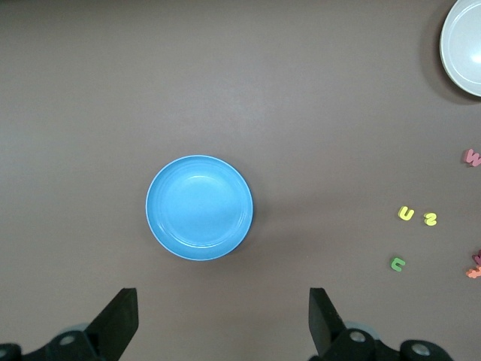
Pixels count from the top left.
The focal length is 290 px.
Depth-wise, along the approach, the blue plate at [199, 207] lies in front of the fingers by 390 mm.
The side-to-side move that centers the gripper on the blue plate is 73 mm left.
